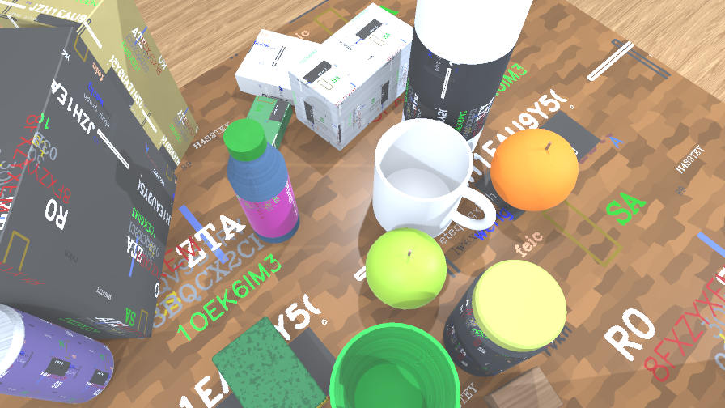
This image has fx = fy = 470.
<question>The block near [525, 393] is less than 30 inches from camera, true? (Y/N)</question>
<answer>Y</answer>
<question>Along the viewing direction, how far away is pixel [489, 345]? Round it.</question>
<answer>roughly 13 inches</answer>
<question>How far does the sponge near [267, 371] lie from the point of view of this shot? Round it.</question>
<answer>roughly 15 inches</answer>
<question>In terms of distance from the camera, does the bottle near [260, 181] exceed the mug near [425, 173]? (Y/N)</question>
<answer>N</answer>
<question>What's the z-distance of pixel [101, 227] from the camera? Round it.</question>
<answer>roughly 14 inches</answer>
<question>Compute the depth of pixel [581, 181] in camera coordinates. Round it.</question>
<answer>roughly 20 inches</answer>
